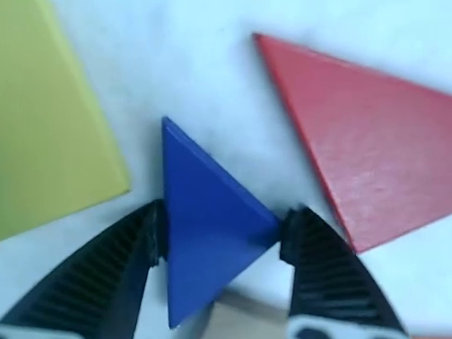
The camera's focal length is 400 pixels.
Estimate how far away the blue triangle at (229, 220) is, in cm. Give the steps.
Real size ≈ 3.0 cm
Edges: (169, 222), (277, 219)
Apparent size = sqrt((277 - 169)^2 + (222 - 219)^2) = 108 px
Depth = focal length * real size / apparent size = 400 * 3.0 / 108 = 11.1 cm
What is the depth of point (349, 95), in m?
0.099
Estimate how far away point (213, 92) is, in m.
0.106
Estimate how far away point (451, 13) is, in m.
0.098
